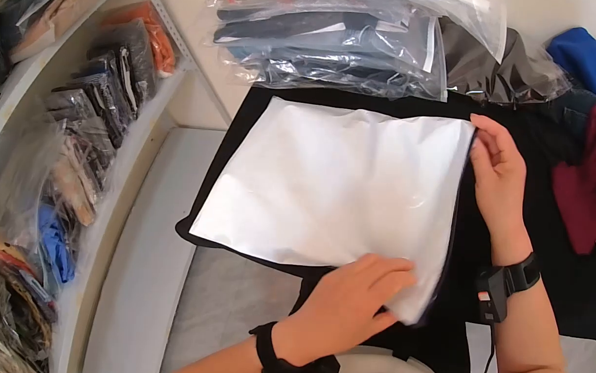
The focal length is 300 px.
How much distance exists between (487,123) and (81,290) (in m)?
0.905

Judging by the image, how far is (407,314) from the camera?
0.293 m

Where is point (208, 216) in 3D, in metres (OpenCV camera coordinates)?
(-0.136, 0.046, 0.440)

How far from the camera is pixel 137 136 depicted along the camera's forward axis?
0.812m

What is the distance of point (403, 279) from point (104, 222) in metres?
0.756

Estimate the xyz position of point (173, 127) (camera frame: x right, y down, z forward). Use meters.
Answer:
(-0.639, -0.299, 1.435)

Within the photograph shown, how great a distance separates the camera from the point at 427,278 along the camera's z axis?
0.298m

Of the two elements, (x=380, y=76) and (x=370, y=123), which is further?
(x=380, y=76)

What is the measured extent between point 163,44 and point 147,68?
10.3 cm

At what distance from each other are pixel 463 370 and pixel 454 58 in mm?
646

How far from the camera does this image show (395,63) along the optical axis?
426mm

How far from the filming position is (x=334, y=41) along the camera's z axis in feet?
1.358

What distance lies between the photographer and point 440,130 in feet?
1.105

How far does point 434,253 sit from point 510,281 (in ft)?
0.332

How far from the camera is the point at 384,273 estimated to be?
285 millimetres

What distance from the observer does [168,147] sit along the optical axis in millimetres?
1375

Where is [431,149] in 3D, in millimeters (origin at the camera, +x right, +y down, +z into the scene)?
(160, -44, 336)

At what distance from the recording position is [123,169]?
0.763 metres

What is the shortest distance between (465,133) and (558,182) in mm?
252
